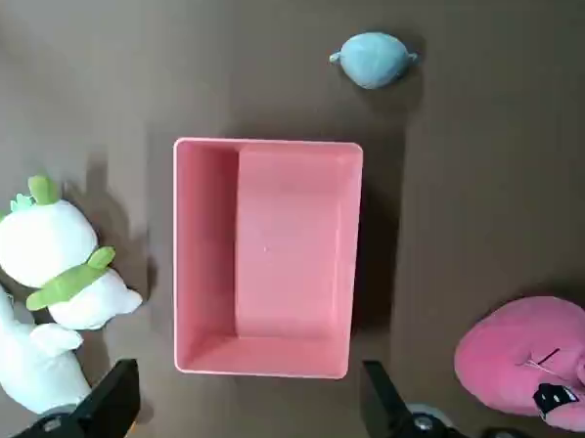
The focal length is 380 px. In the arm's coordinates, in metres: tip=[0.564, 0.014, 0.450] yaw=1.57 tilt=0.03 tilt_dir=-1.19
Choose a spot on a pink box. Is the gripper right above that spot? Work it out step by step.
Pink box: pixel (266, 209)
Going straight down, the gripper lands at: (276, 230)
Error right in the image ~ -0.016 m
Error up in the image ~ 0.033 m
Image right, in the arm's axes = (cos(yaw), sin(yaw)) = (cos(1.57), sin(1.57)) = (0.001, 1.000)
Image up, in the arm's axes = (-sin(yaw), cos(yaw)) = (-1.000, 0.001)
Move = error right * image right + error up * image up = -0.016 * (0.001, 1.000) + 0.033 * (-1.000, 0.001) = (-0.033, -0.016) m
Goal = tip + move = (0.564, 0.014) + (-0.033, -0.016) = (0.531, -0.002) m
Length of the move = sqrt((-0.033)**2 + (-0.016)**2) = 0.037 m
Lined up (within 0.02 m)? 0.037 >= 0.02, so no
